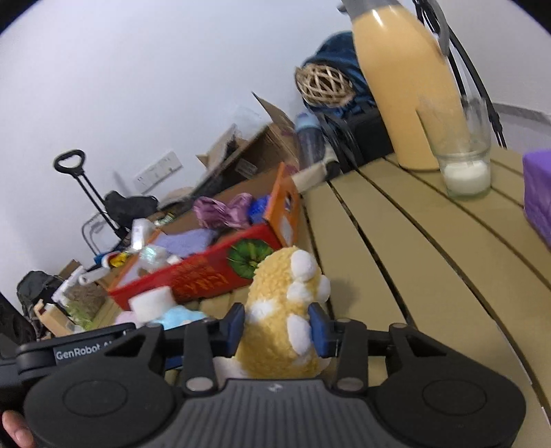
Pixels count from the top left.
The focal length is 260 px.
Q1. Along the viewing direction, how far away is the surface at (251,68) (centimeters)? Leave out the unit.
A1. 79.8

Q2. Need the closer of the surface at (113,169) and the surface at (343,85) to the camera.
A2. surface at (343,85)

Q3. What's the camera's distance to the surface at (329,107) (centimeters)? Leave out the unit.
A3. 73.3

